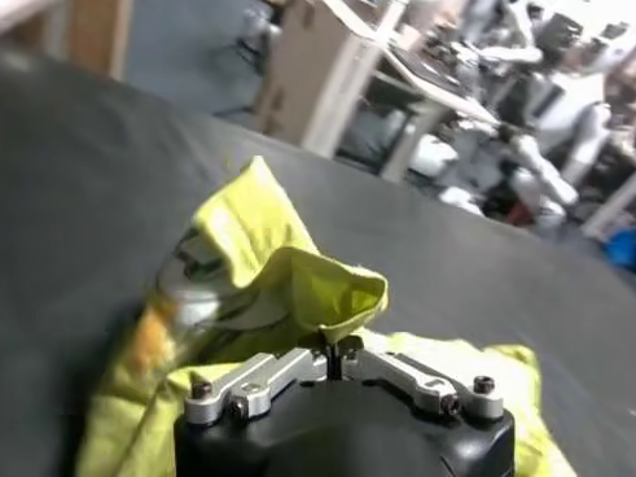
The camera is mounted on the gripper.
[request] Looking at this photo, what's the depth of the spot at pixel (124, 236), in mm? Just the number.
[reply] 366
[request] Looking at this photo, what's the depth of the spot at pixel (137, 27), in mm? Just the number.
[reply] 2949
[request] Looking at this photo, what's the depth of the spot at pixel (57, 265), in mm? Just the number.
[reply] 315
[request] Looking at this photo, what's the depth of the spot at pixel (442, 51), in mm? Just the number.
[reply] 2724
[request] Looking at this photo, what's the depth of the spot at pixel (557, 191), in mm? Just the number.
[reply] 1780
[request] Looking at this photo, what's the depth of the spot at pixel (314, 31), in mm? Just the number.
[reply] 1354
